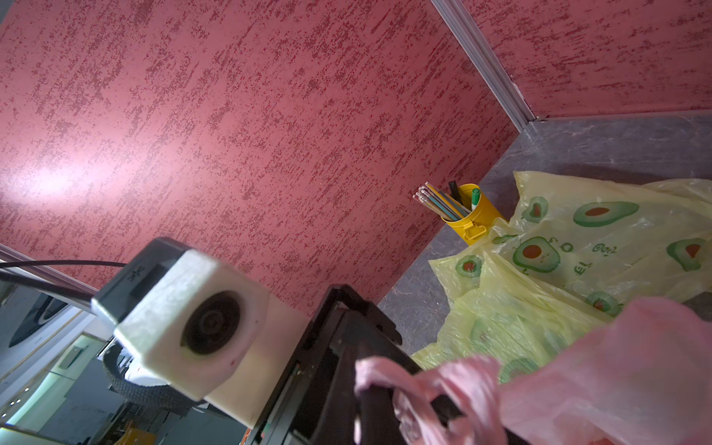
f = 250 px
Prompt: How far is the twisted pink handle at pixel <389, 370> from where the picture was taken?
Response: 85 mm.

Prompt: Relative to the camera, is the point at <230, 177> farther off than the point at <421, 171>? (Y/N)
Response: N.

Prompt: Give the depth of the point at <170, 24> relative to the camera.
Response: 486 mm.

